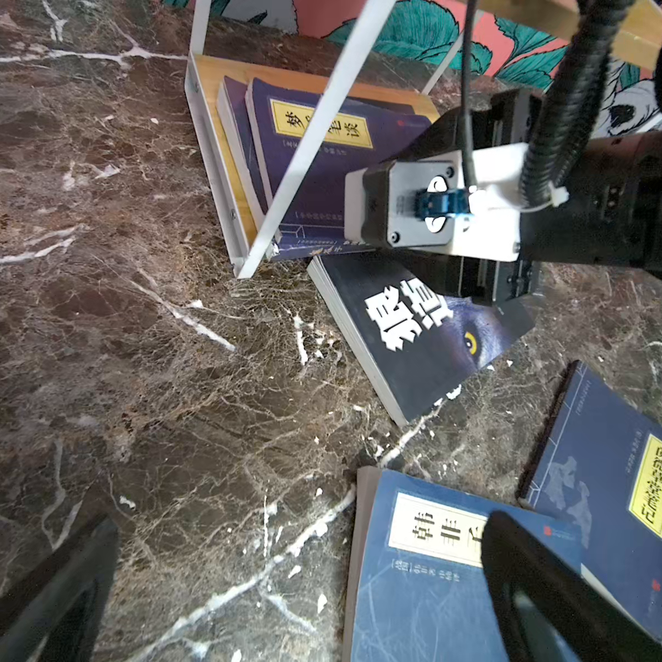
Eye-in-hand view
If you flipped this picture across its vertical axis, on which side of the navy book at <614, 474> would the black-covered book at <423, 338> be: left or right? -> right
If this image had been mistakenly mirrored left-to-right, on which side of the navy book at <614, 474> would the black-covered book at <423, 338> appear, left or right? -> right
